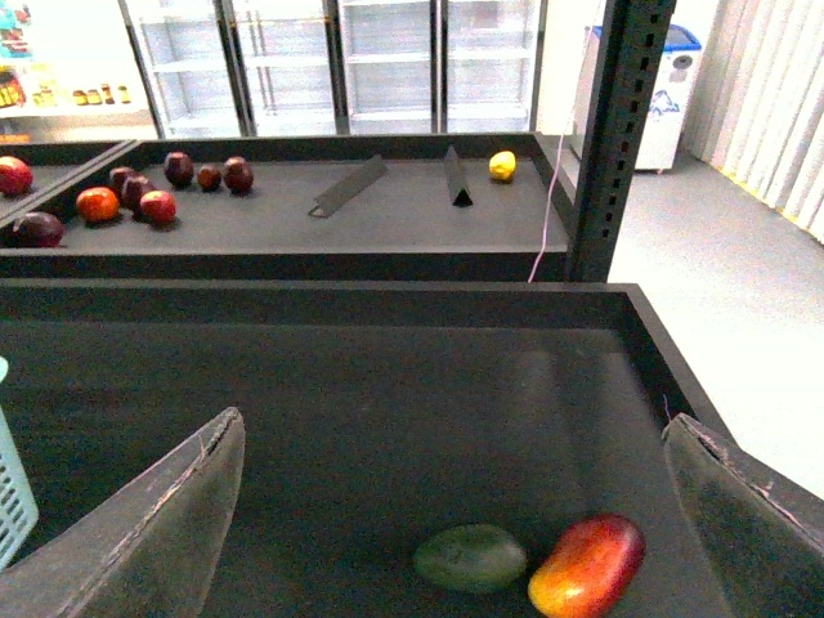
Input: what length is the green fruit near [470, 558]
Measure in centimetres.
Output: 10.0
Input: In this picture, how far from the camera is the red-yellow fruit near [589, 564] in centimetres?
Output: 42.8
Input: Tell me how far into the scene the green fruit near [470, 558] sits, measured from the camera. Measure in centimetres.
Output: 44.1
